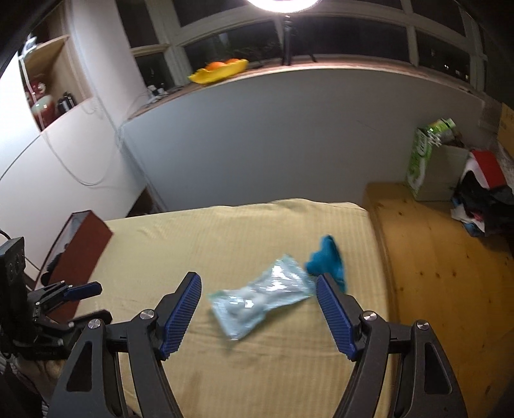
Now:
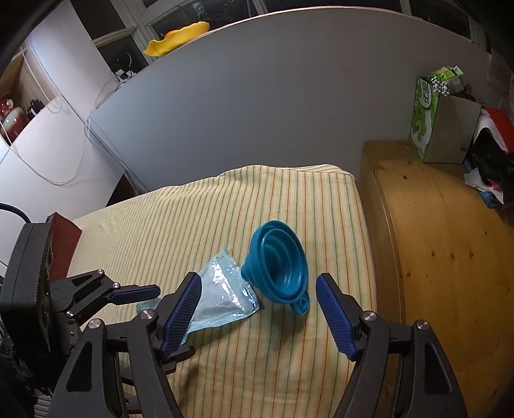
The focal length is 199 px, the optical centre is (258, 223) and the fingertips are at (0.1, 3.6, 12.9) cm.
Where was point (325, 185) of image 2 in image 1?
[350, 216]
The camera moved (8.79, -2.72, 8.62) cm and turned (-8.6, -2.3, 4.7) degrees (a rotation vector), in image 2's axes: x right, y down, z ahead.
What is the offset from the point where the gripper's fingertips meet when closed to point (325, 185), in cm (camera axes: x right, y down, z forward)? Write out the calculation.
Match in image 1: (350, 216)
Lens distortion: too large to triangulate
Depth by eye ≈ 20.5 cm
Right of the camera ≈ 7.3 cm
Down from the camera ≈ -4.2 cm
Offset = (right, down, depth) - fingertips = (7.3, -4.2, 20.5) - (0.1, 3.6, 12.9) = (7.2, -7.8, 7.6) cm
Between the fingers? no
